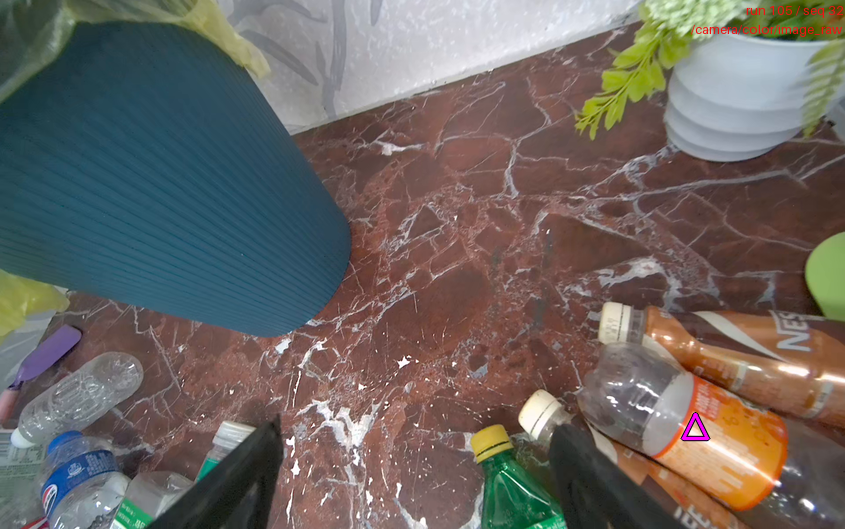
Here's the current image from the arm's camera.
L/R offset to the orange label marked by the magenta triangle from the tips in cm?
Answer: 16.0 right
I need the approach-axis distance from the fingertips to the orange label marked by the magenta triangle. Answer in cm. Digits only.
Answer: 5.2
